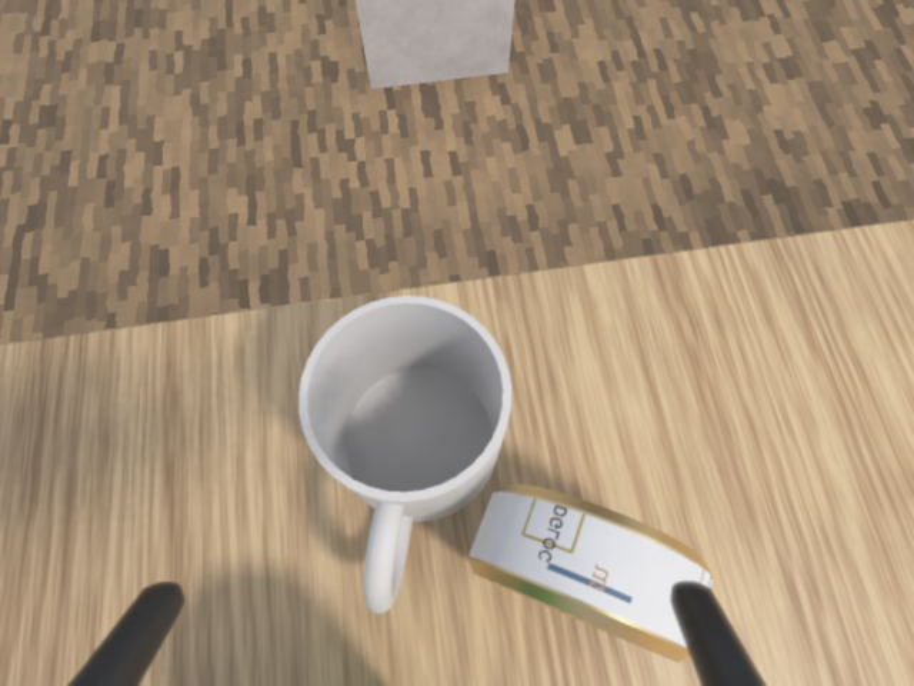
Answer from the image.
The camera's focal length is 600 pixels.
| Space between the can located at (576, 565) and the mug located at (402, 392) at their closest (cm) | 0.6 |
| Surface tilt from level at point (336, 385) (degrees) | 90 |
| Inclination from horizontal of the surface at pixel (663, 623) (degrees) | 29 |
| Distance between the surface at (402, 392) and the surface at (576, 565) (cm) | 13.0 |
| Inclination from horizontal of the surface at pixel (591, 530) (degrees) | 14 |
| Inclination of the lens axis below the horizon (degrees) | 69 |
